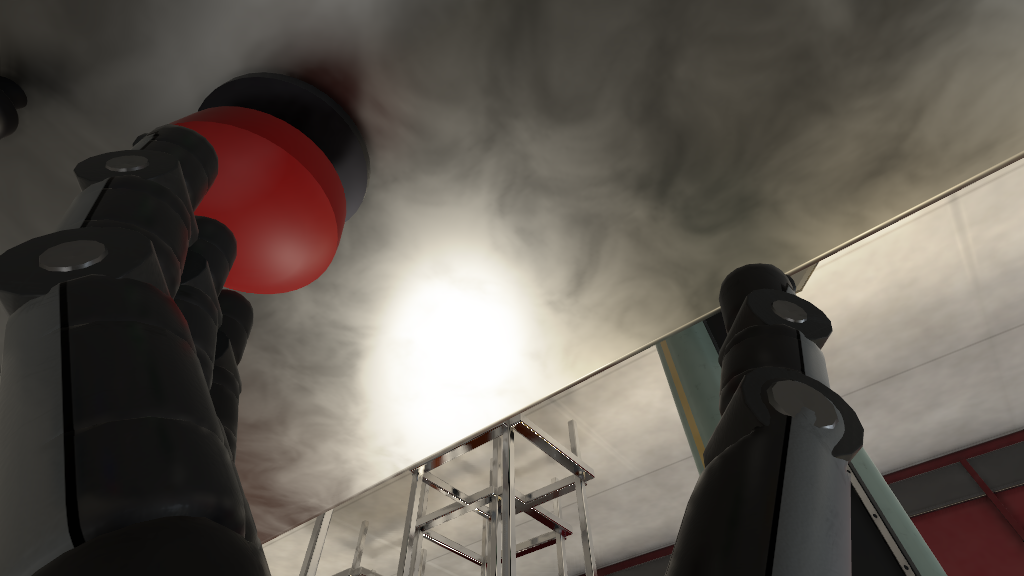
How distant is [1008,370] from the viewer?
158.5 cm

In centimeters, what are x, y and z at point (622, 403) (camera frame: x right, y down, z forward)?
(37.5, 39.2, 166.8)

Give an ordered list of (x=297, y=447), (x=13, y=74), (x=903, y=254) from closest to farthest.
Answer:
(x=13, y=74) < (x=297, y=447) < (x=903, y=254)

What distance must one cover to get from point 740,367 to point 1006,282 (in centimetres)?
182.1

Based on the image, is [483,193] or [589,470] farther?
[589,470]

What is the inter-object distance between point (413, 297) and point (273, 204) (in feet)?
0.455

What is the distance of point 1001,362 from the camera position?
1.561 metres

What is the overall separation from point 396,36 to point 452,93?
36 millimetres

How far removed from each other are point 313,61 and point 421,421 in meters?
0.289

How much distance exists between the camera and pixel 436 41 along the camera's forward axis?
0.777 feet

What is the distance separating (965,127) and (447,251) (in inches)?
11.70

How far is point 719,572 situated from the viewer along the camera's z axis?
64 millimetres

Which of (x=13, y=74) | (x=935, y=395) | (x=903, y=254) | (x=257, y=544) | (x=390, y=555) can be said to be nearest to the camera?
(x=257, y=544)

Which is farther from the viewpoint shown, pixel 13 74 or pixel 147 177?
pixel 13 74

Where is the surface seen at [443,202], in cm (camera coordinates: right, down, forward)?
(-4.1, -5.1, 29.1)

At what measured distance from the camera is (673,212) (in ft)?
0.974

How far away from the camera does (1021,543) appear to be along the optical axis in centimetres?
160.3

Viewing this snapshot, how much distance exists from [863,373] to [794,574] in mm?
1894

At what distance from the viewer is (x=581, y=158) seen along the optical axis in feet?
0.901

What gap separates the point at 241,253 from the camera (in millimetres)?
223

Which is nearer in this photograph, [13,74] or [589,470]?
[13,74]

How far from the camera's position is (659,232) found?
0.305m

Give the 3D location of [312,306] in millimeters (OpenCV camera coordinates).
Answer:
(-138, 13, 340)
